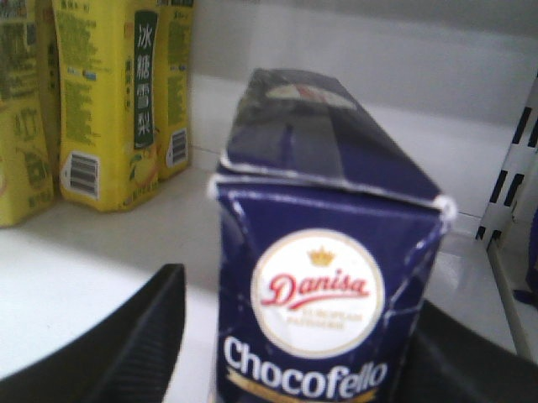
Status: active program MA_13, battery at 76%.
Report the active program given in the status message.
The active program is MA_13.
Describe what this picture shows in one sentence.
A dark blue Danisa Chocofello package stands on a white surface between two blurry dark gripper fingers, with yellow cartons bearing Chinese characters behind it on the left.
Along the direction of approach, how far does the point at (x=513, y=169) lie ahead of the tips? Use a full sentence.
The forward offset of the point at (x=513, y=169) from the gripper's fingertips along the tool axis is 20 centimeters.
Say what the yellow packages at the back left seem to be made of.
They seem to be made of printed carton or cardboard.
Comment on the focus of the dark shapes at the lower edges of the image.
Blurry and out of focus.
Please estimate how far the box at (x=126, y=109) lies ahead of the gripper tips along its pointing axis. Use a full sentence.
Only counting the approach direction, the box at (x=126, y=109) is forward of the fingertip plane by 18 centimeters.
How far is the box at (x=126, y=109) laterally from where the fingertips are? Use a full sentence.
Seen from the wrist camera, the box at (x=126, y=109) is offset from the fingertips by 9 centimeters left.
